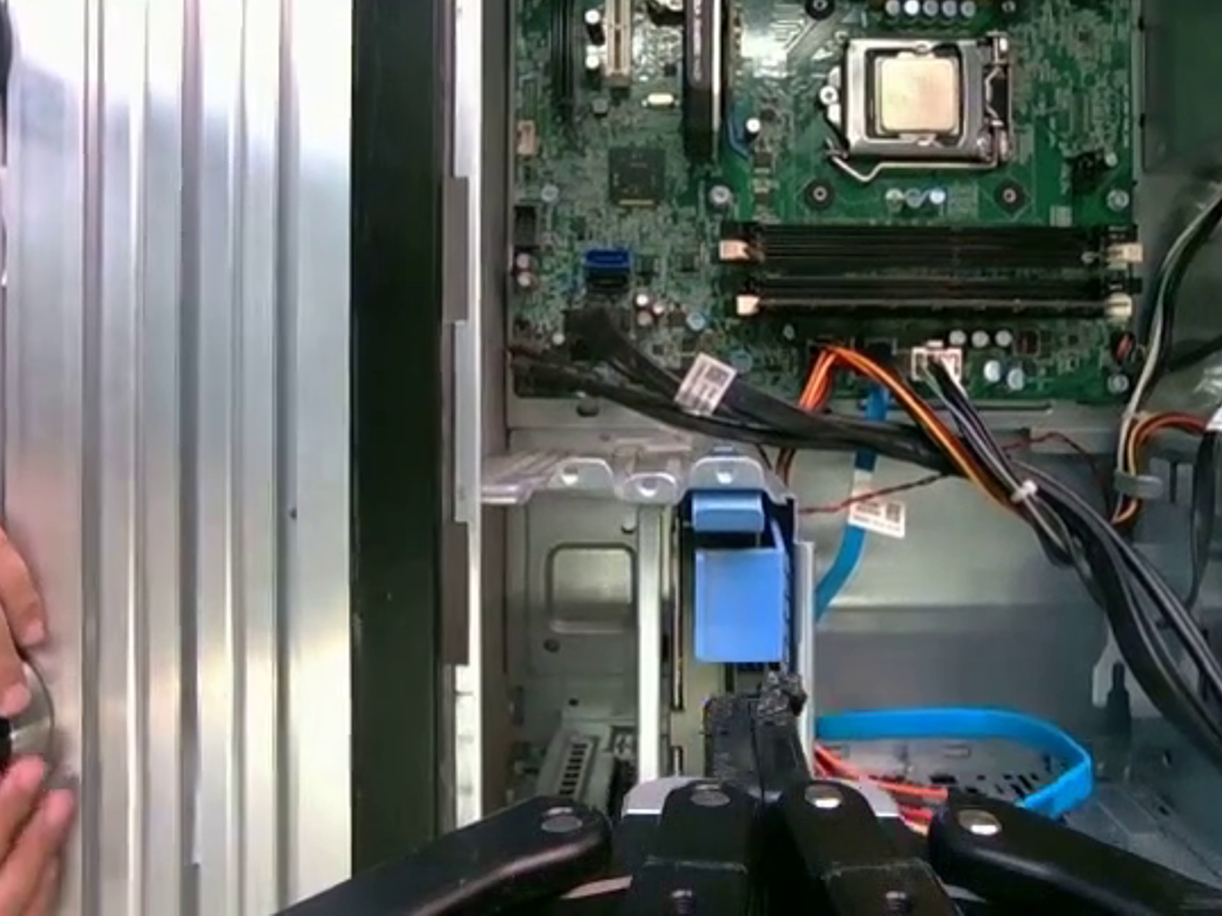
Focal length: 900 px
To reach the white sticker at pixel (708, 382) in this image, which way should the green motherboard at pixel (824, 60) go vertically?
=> Down.
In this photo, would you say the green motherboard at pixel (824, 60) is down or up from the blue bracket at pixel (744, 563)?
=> Up.
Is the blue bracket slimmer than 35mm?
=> Yes.
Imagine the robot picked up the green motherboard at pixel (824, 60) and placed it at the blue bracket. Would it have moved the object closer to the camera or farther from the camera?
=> Closer.
